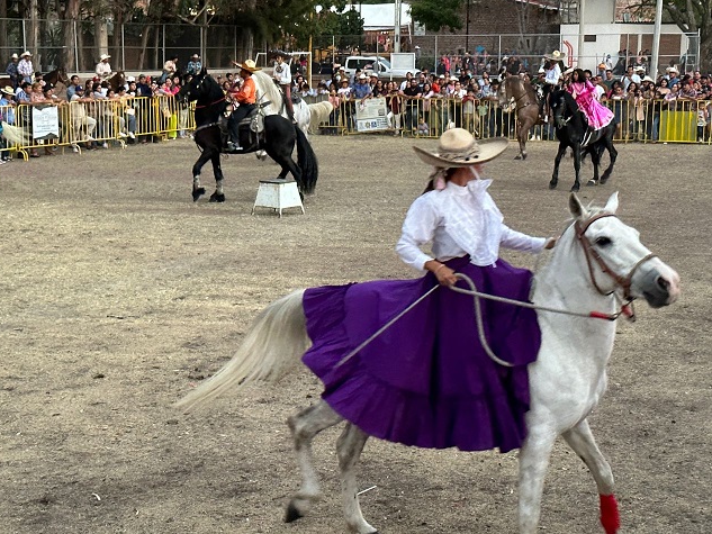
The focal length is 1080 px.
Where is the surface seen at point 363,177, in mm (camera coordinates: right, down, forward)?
(145, -1669, 20057)

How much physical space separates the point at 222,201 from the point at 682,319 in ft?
28.5

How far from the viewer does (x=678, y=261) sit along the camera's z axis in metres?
12.0

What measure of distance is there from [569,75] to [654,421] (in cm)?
1374

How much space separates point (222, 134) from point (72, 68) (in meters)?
21.7

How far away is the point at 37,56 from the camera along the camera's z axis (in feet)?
113

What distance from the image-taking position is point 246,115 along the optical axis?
16492mm

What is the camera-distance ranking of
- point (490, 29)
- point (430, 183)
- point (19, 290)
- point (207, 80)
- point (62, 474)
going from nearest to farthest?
point (430, 183)
point (62, 474)
point (19, 290)
point (207, 80)
point (490, 29)

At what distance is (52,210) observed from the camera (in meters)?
15.5

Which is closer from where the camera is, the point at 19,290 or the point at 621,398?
the point at 621,398

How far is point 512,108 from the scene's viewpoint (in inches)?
1069

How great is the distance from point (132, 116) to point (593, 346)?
2311cm

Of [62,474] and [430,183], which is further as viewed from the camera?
[62,474]

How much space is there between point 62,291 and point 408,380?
6391 millimetres

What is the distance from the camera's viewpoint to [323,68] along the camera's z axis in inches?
1923

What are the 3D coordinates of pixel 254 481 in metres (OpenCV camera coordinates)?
(-0.54, 1.14, 5.76)

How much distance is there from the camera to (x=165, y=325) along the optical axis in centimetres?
901

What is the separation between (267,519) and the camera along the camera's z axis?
5.30 meters

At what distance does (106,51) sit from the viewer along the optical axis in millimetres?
38518

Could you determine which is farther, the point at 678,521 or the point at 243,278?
the point at 243,278

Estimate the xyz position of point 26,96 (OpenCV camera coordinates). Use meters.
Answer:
(-7.15, -3.71, 23.24)

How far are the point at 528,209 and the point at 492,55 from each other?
2924 cm

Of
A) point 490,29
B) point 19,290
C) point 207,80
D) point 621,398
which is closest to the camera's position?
point 621,398
